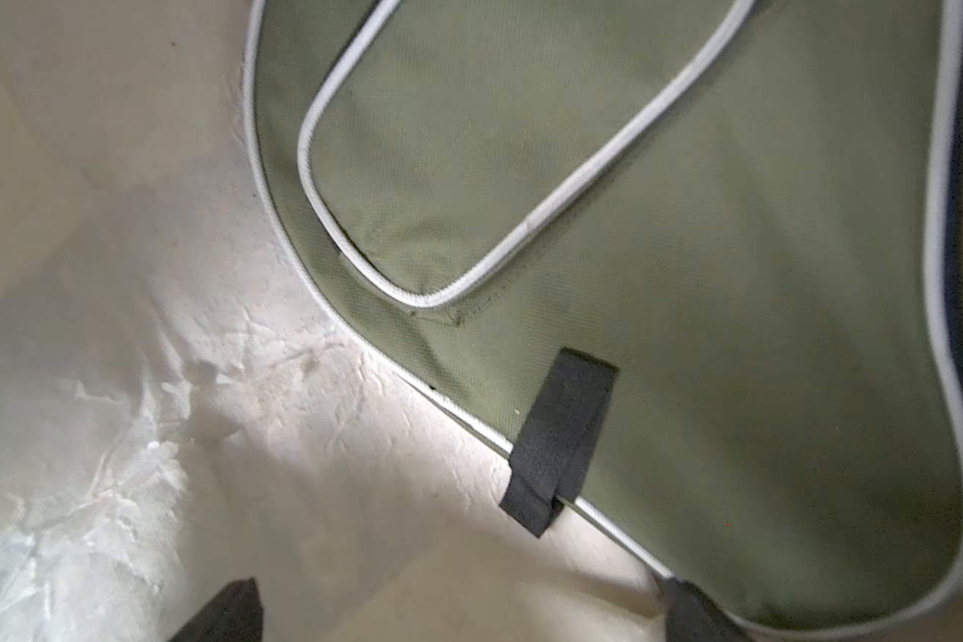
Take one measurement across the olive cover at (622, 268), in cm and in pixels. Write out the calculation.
Real span ~ 23.5 cm
Endpoints: (298, 268), (960, 268)
Apparent span = 960 - 298 = 662 px
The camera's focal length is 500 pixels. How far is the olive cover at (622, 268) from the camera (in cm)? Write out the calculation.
Distance from the camera = focal length * real span / apparent span = 500 * 23.5 / 662 = 17.7 cm
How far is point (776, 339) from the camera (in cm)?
15.8
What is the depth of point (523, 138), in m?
0.17
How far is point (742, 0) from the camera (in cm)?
13.8
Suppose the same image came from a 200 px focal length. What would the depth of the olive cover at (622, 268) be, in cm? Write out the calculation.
Distance from the camera = focal length * real span / apparent span = 200 * 23.5 / 662 = 7.1 cm
